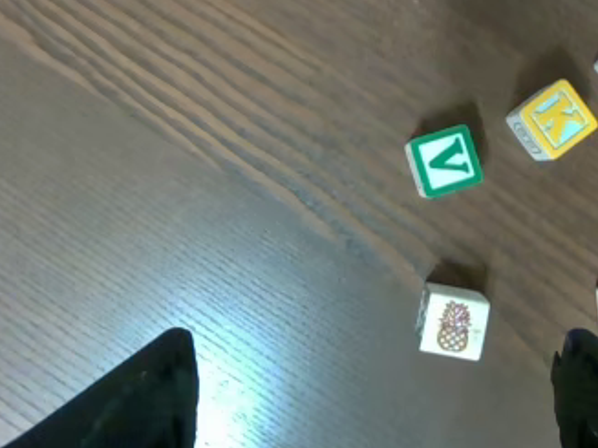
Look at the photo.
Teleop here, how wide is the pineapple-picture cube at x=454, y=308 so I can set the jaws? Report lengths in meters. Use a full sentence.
The pineapple-picture cube at x=454, y=308 has a width of 0.03 m.
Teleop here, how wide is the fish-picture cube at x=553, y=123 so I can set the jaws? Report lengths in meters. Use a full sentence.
The fish-picture cube at x=553, y=123 has a width of 0.04 m.
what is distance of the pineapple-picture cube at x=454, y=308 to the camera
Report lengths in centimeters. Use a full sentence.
Measured from the camera, the pineapple-picture cube at x=454, y=308 is 29 cm away.
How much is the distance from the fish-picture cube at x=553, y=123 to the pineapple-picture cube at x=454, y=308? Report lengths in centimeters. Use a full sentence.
Between the fish-picture cube at x=553, y=123 and the pineapple-picture cube at x=454, y=308, the distance is 10 cm.
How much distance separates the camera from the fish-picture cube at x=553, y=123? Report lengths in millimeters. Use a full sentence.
The fish-picture cube at x=553, y=123 has a depth from the camera of 297 mm.
